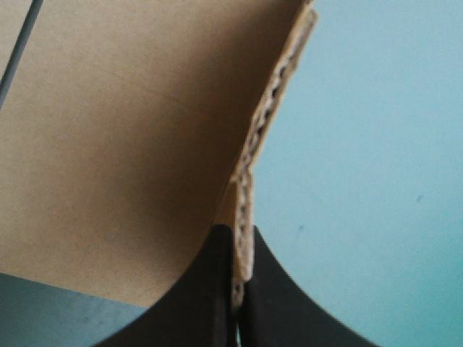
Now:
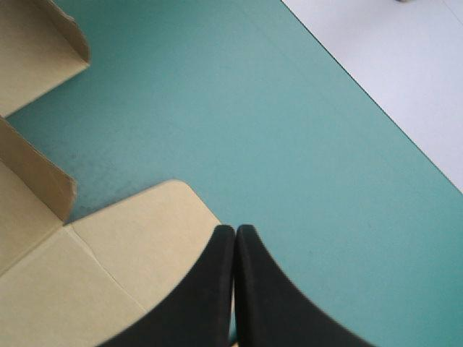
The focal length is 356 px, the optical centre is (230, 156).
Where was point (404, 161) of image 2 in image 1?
out of view
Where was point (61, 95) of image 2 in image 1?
out of view
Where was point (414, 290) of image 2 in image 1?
[457, 314]
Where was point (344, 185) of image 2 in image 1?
[393, 117]
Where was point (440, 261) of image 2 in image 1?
out of view
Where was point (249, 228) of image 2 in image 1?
on the gripper
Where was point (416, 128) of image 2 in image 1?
out of view
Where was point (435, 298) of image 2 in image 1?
out of view
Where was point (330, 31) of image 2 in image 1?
out of view
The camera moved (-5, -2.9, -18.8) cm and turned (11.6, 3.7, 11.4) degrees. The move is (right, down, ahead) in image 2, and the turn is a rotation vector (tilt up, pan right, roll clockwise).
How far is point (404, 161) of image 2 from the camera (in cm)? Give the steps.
Match in image 1: out of view, so can't triangulate
Depth by eye ≈ 45.4 cm
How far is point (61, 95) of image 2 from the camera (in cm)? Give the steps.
Match in image 1: out of view, so can't triangulate
Depth by eye ≈ 30.6 cm
